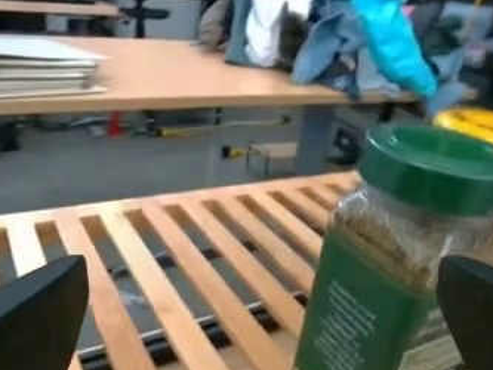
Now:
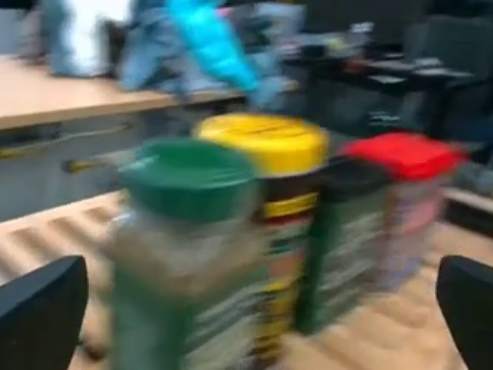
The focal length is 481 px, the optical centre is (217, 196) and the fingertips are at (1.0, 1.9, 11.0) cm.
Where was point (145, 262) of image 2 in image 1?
[383, 246]
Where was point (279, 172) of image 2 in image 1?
out of view
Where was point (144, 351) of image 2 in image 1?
[352, 337]
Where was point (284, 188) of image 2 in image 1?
out of view
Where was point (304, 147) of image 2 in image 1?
out of view
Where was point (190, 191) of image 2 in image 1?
[448, 179]
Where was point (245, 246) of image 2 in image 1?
[489, 250]
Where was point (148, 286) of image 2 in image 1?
[380, 272]
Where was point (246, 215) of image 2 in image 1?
out of view
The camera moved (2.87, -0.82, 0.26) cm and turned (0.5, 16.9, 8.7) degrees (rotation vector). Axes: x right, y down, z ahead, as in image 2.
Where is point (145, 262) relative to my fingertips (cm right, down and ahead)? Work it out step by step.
Match in image 1: (383, 246)
Lens distortion: small
Without the rotation = (383, 246) rotated by (-0.5, -16.9, -8.7) degrees = (241, 233)
Disparity in x = 241 - 145 = 96 px
Pixels from centre = 241 - 217 = 24 px
Depth = (focal length · move right - pixels from centre · move ahead) / disparity = (481 · 2.87 - 24 · 0.26) / 96 = (1380.47 - 6.24) / 96 = 1374.23 / 96 = 14.3 cm
Right of the camera = (x - centre x) · depth / focal length = (145 - 217) · 14.3 / 481 = -2.1 cm
Down from the camera = (y - centre y) · depth / focal length = (262 - 196) · 14.3 / 481 = 2.0 cm
From the fingertips = (right, down, depth) - fingertips = (-2.1, 2.0, 14.3) - (1.0, 1.9, 11.0) = (-3.1, 0.1, 3.3) cm
Is that point where the fingertips would close? no
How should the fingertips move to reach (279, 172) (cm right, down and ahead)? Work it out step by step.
Match in image 1: out of view, so can't triangulate
Depth by eye ≈ 17.5 cm
Right of the camera = (x - centre x) · depth / focal length = (279 - 217) · 17.5 / 481 = 2.3 cm
Down from the camera = (y - centre y) · depth / focal length = (172 - 196) · 17.5 / 481 = -0.9 cm
From the fingertips = (right, down, depth) - fingertips = (2.3, -0.9, 17.5) - (1.0, 1.9, 11.0) = (1.3, -2.8, 6.5) cm
Is that point where the fingertips would close? no
